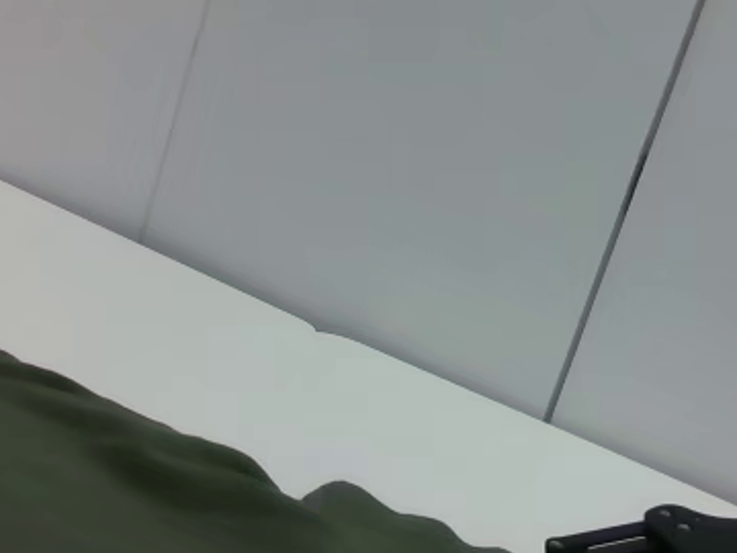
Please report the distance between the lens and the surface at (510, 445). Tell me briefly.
Roughly 797mm from the viewpoint.
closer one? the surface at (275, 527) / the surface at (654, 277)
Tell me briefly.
The surface at (275, 527), by the look of it.
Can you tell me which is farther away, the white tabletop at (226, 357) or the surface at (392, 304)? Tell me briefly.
Farther: the surface at (392, 304)
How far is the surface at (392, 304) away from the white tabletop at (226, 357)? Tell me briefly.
Straight line: 195mm.
